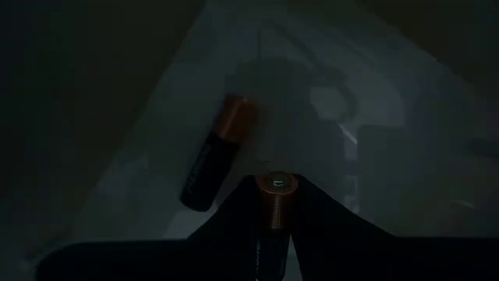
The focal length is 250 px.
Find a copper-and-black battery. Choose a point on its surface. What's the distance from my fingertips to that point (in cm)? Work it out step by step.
Where the fingertips would meet: at (274, 187), depth ≈ 11.0 cm
Copper-and-black battery: at (238, 115), depth ≈ 9.9 cm
Forward = object depth − fingertip depth = 9.9 − 11.0 = -1.1 cm
Right of the fingertips ≈ -1.5 cm
Down from the fingertips ≈ -3.0 cm
Total distance = √(forward² + right² + down²) = √((-1.1)² + (-1.5)² + (-3.0)²) = 3.5 cm
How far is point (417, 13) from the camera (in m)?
0.095
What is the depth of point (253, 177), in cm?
10.3
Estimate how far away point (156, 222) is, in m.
0.113
